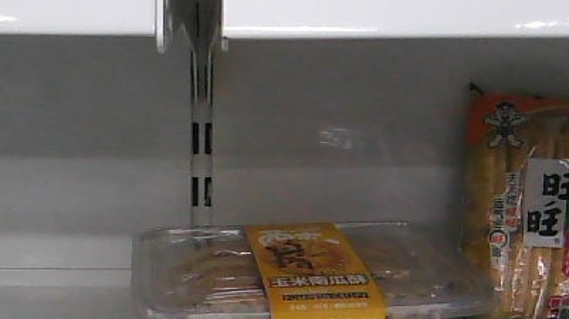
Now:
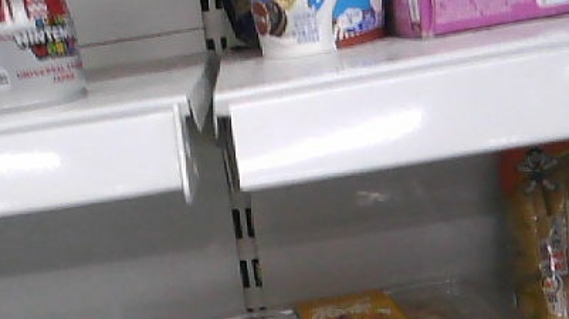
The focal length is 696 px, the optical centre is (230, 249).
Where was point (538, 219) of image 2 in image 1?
[497, 174]
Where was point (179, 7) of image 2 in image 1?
out of view
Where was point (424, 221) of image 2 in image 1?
[385, 162]
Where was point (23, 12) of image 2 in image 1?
out of view
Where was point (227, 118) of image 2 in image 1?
out of view
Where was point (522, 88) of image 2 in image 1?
out of view
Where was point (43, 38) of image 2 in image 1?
out of view
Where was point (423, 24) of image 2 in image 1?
out of view
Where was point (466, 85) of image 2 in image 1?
out of view
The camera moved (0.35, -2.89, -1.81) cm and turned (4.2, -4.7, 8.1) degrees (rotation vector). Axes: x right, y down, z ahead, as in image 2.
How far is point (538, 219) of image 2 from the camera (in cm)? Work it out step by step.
In image 1: (497, 174)
Lens distortion: small
Corrected for the turn = (497, 174) rotated by (-4.2, 4.7, -8.1) degrees = (552, 182)
Disparity in y = 182 - 219 = -37 px
Pixels from centre = 182 - 249 = -67 px
Depth = (focal length * move down - pixels from centre * move ahead) / disparity = (696 * (-2.89) - (-67) * (-1.81)) / (-37) = (-2011.44 - 121.27) / (-37) = -2132.71 / (-37) = 57.6 cm
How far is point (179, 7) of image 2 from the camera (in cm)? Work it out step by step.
In image 1: out of view, so can't triangulate
Depth by eye: about 58.2 cm
